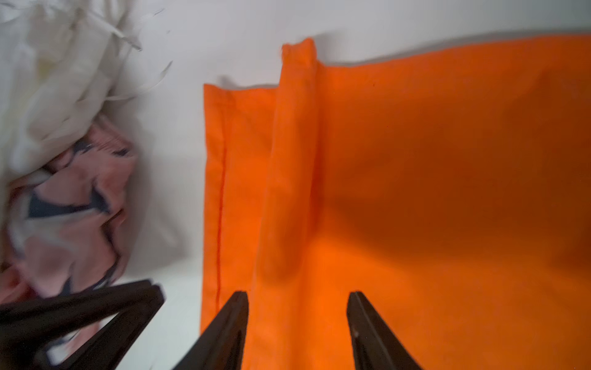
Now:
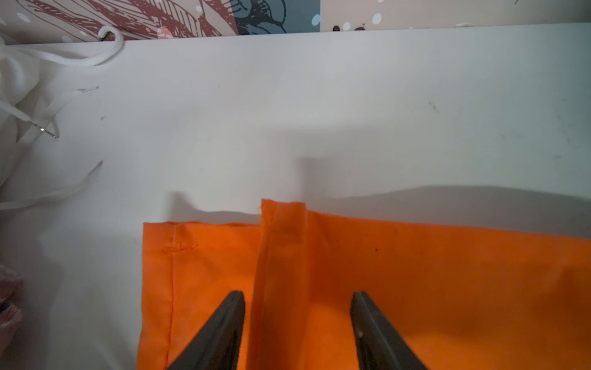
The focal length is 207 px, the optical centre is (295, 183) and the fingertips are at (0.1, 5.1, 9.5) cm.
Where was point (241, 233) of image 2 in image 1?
[271, 93]
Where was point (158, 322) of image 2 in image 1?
[216, 154]
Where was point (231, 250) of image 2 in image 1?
[264, 108]
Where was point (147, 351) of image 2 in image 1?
[210, 170]
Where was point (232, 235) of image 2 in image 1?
[265, 96]
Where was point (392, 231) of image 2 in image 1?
[388, 68]
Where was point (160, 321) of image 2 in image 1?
[217, 153]
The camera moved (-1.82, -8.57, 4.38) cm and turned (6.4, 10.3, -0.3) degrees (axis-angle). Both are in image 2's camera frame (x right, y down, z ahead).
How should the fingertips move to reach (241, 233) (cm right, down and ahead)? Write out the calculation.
Same point in image 1: (271, 93)
Lens distortion: small, but non-square pixels can throw off triangulation
Depth ≈ 13.7 cm
Right of the camera ≈ -3.6 cm
Down from the camera ≈ 3.1 cm
Offset = (right, down, depth) - fingertips = (-3.6, 3.1, 13.7) - (0.1, 5.1, 9.5) = (-3.7, -2.0, 4.2) cm
Is that point where the fingertips would close? no
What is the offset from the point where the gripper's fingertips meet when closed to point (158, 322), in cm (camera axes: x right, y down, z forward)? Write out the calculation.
Same point in image 1: (216, 154)
Lens distortion: small, but non-square pixels can throw off triangulation
Depth ≈ 12.5 cm
Right of the camera ≈ -8.3 cm
Down from the camera ≈ 7.9 cm
Offset = (right, down, depth) - fingertips = (-8.3, 7.9, 12.5) - (0.1, 5.1, 9.5) = (-8.4, 2.8, 3.0) cm
Is that point where the fingertips would close? no
